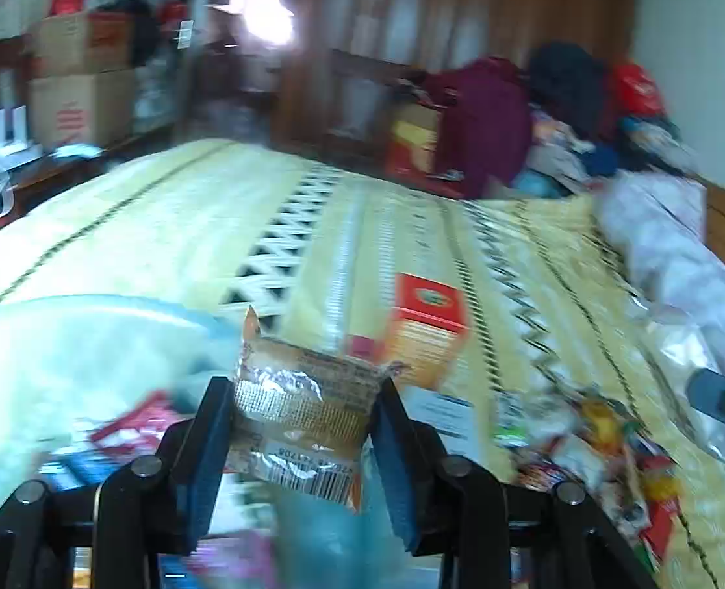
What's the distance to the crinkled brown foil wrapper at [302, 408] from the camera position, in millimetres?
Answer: about 105 mm
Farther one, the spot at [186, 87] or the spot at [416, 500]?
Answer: the spot at [186, 87]
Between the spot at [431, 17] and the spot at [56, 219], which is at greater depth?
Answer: the spot at [431, 17]
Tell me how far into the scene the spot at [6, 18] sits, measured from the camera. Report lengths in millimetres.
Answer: about 780 mm
